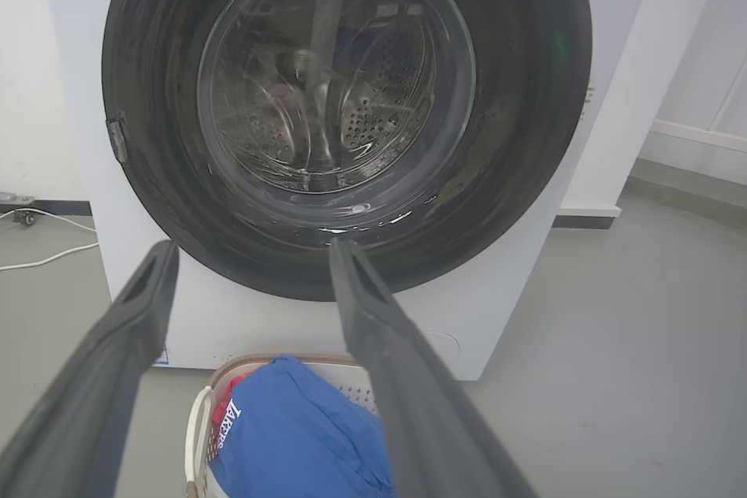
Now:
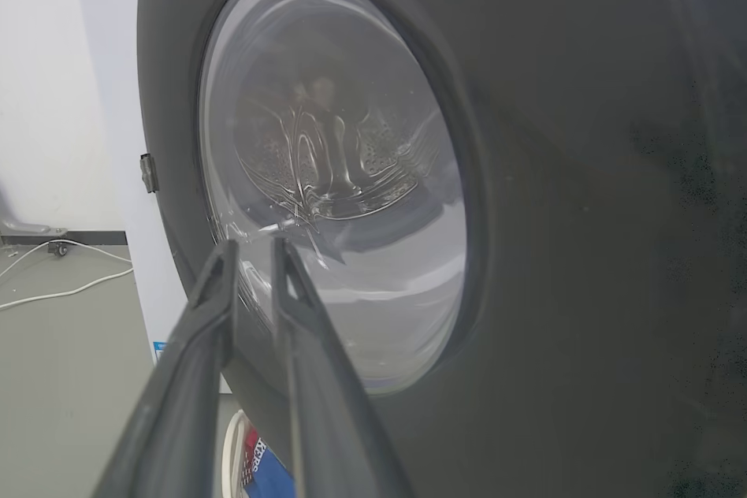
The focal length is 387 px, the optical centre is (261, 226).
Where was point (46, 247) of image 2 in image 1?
[12, 216]
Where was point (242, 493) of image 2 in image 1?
[206, 470]
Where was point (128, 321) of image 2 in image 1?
[96, 295]
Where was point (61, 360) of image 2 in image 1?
[25, 333]
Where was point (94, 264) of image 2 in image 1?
[62, 235]
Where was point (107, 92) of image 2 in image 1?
[69, 47]
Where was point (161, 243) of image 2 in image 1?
[128, 214]
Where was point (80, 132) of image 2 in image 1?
[48, 96]
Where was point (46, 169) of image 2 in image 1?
[12, 133]
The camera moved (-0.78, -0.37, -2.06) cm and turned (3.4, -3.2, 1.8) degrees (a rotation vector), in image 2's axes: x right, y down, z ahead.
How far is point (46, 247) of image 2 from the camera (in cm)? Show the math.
In image 1: (12, 216)
Lens distortion: small
With the camera's turn undone = (12, 216) rotated by (-3.4, 3.2, -1.8) degrees = (42, 246)
Parallax in x = 42 − 46 = -4 px, too small to triangulate
Depth by eye ≈ 127.0 cm
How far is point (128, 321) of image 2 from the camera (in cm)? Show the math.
In image 1: (96, 295)
Lens distortion: small
With the camera's turn undone = (96, 295) rotated by (-3.4, 3.2, -1.8) degrees = (122, 322)
Parallax in x = 122 − 128 = -6 px, too small to triangulate
Depth by eye ≈ 92.2 cm
